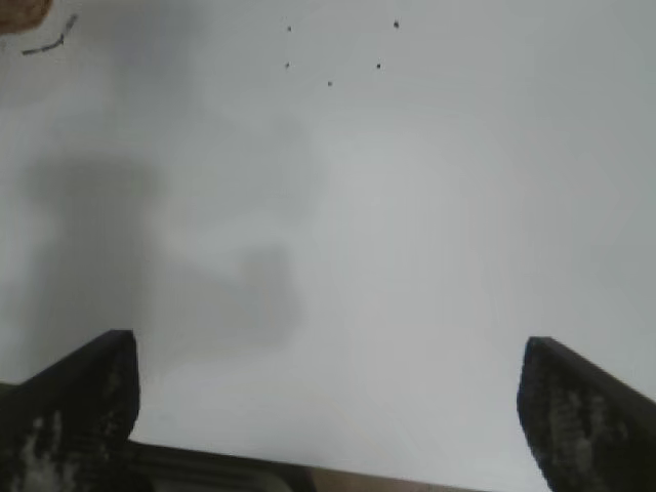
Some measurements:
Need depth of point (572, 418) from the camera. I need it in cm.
10.0 cm
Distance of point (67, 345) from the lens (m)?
0.313 m
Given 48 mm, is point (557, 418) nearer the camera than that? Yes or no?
No
